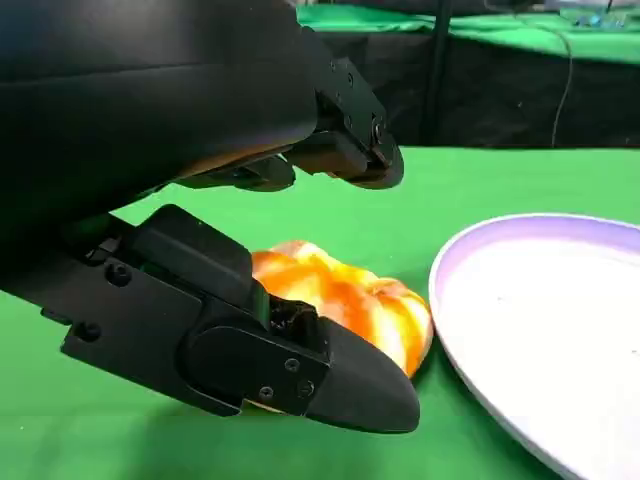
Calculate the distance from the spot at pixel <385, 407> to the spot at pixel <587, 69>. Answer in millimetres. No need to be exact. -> 801 mm
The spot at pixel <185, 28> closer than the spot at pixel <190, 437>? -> yes
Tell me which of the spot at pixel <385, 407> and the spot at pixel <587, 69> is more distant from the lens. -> the spot at pixel <587, 69>
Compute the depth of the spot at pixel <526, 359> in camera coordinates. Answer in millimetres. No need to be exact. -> 182 mm
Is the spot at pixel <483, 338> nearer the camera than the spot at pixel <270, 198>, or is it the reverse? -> the spot at pixel <483, 338>
